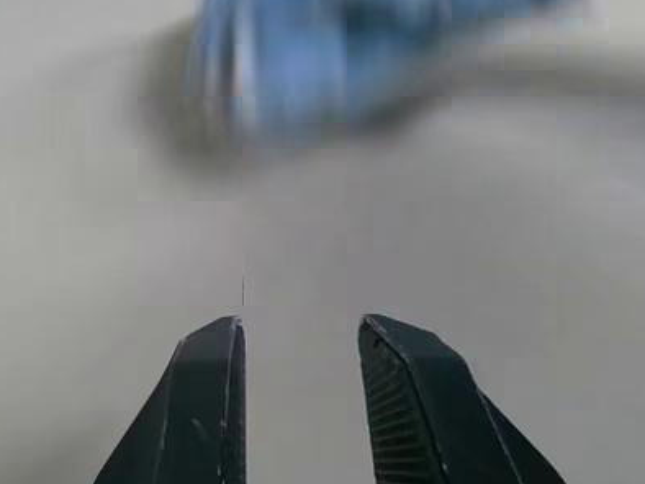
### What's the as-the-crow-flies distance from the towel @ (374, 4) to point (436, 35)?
3.0cm.

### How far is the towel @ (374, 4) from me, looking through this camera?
25.4cm.

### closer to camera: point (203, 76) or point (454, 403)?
Point (454, 403).

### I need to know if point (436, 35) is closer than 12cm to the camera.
No.

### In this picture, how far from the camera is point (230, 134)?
26.3cm.

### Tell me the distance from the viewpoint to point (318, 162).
25.3cm.

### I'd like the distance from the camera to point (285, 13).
24.7cm.

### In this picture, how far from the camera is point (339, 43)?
25.8cm.

